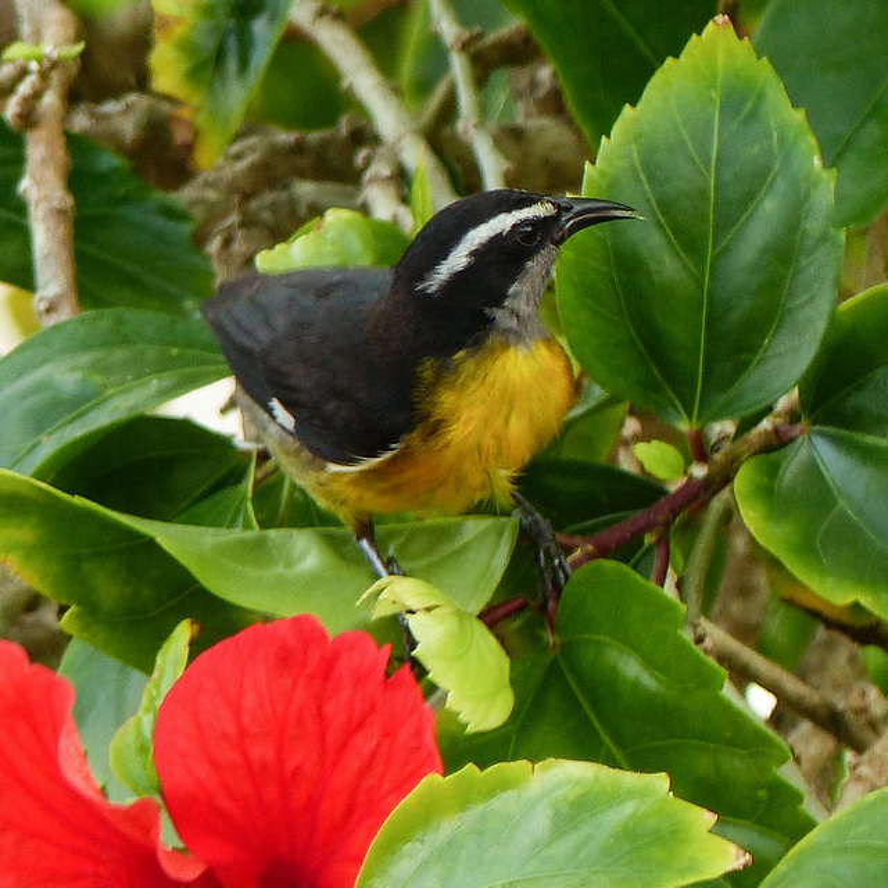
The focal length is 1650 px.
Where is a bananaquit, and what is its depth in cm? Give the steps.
Location: (411, 360)
Edge pixels: (265, 443), (636, 214)
Span in pixels = √((636 − 265)² + (443 − 214)²) = 436 px
Physical span ≈ 7.9 cm
Depth = focal length × physical span ÷ span in pixels = 1650 × 7.9 ÷ 436 = 29.9 cm
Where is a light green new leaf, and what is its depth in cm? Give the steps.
Location: (704, 242)
Edge pixels: (679, 425), (731, 28)
Span in pixels = √((731 − 679)² + (425 − 28)²) = 400 px
Physical span ≈ 5.8 cm
Depth = focal length × physical span ÷ span in pixels = 1650 × 5.8 ÷ 400 = 23.9 cm
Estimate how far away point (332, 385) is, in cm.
30.3
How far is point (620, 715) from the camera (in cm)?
22.0
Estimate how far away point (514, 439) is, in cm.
28.7
